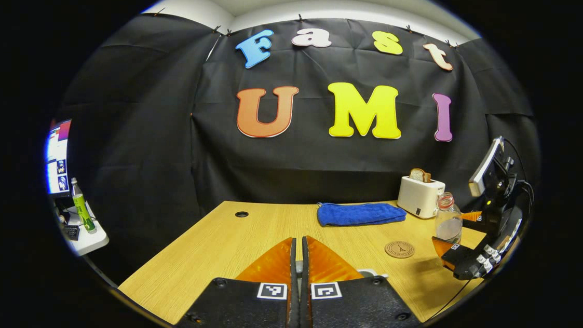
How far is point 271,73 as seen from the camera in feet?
2.453

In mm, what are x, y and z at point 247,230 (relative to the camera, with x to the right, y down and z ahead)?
(-141, 238, 476)

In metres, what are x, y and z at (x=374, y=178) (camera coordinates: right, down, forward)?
(0.368, 0.070, 0.675)

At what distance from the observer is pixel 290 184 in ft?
2.377

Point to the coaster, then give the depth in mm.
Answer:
(399,249), 319 mm

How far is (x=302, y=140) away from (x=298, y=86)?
310 millimetres

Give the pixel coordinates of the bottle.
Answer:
(447, 224)

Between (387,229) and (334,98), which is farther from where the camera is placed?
(334,98)

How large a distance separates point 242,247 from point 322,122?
62.2cm

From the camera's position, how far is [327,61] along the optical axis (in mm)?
683

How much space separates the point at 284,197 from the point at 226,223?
12.15 inches

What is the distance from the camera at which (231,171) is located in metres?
0.757

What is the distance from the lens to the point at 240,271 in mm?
278

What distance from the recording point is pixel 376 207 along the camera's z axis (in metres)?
0.570

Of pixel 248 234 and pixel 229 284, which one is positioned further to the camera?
pixel 248 234

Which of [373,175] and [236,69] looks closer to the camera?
[373,175]

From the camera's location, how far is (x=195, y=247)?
13.35 inches

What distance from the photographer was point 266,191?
2.448ft

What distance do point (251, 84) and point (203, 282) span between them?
35.93 inches
